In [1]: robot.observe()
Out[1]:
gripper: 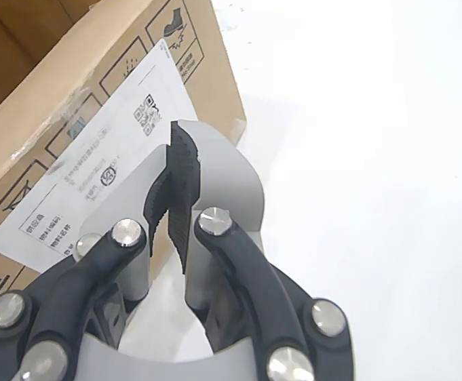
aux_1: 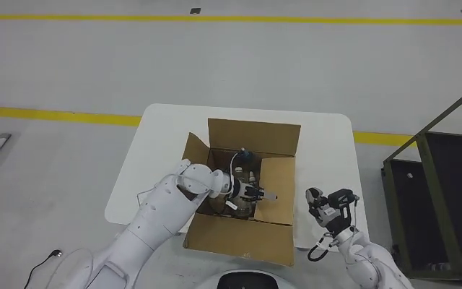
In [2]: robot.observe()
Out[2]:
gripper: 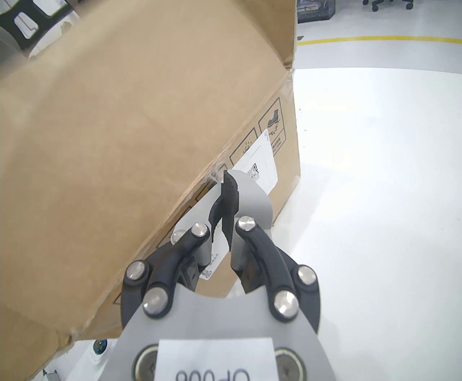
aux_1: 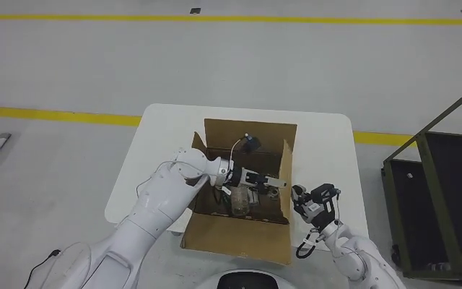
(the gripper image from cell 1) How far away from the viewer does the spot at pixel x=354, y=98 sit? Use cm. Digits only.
28.5
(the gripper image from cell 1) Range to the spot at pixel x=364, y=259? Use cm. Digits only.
22.8
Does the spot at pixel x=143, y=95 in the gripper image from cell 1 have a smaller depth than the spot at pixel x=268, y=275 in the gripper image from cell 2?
no
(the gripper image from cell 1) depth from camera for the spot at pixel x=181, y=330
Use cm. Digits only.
22.7
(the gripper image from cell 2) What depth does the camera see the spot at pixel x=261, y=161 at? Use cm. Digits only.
16.9
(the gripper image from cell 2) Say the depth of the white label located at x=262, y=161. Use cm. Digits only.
16.9
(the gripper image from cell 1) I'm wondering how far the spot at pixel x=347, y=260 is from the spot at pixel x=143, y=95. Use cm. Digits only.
16.7
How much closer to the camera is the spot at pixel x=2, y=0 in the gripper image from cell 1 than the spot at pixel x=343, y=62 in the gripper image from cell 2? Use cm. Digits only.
109.1
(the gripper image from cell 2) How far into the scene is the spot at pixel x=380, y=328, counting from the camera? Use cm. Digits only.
14.2
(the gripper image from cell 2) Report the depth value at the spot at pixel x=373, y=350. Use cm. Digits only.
13.6
